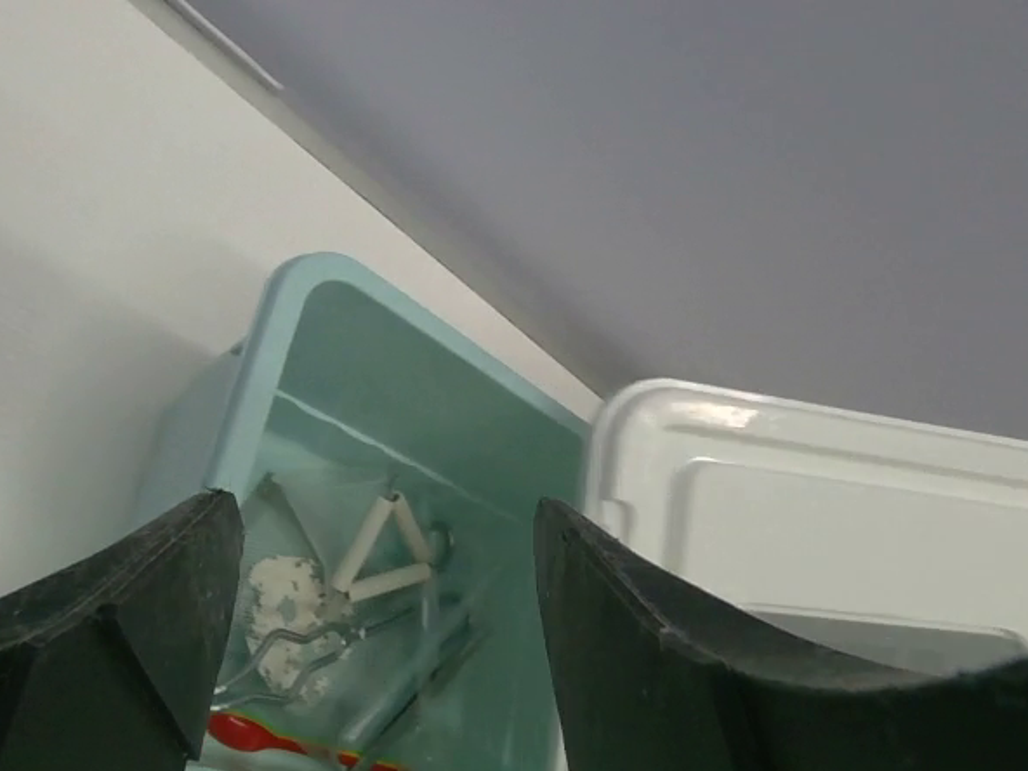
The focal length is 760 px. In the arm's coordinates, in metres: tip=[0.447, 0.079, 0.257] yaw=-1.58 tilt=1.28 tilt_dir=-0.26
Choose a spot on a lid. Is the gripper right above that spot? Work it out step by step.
Lid: pixel (891, 530)
Going straight down, the gripper lands at: (37, 585)
Error right in the image ~ 0.288 m
Error up in the image ~ 0.028 m
Image right, in the arm's axes = (cos(yaw), sin(yaw)) = (cos(-1.58), sin(-1.58)) = (-0.009, -1.000)
Image up, in the arm's axes = (-sin(yaw), cos(yaw)) = (1.000, -0.009)
Move = error right * image right + error up * image up = 0.288 * (-0.009, -1.000) + 0.028 * (1.000, -0.009) = (0.025, -0.288) m
New position = tip + move = (0.447, 0.079) + (0.025, -0.288) = (0.472, -0.209) m
Distance to move = sqrt(0.025**2 + (-0.288)**2) = 0.289 m
Lined up (within 0.02 m)? 0.289 >= 0.02, so no
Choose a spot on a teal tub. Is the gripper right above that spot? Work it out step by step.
Teal tub: pixel (353, 389)
Going straight down, the gripper lands at: (37, 585)
Error right in the image ~ 0.110 m
Error up in the image ~ 0.097 m
Image right, in the arm's axes = (cos(yaw), sin(yaw)) = (cos(-1.58), sin(-1.58)) = (-0.009, -1.000)
Image up, in the arm's axes = (-sin(yaw), cos(yaw)) = (1.000, -0.009)
Move = error right * image right + error up * image up = 0.110 * (-0.009, -1.000) + 0.097 * (1.000, -0.009) = (0.096, -0.111) m
New position = tip + move = (0.447, 0.079) + (0.096, -0.111) = (0.543, -0.032) m
Distance to move = sqrt(0.096**2 + (-0.111)**2) = 0.147 m
Lined up (within 0.02 m)? 0.147 >= 0.02, so no
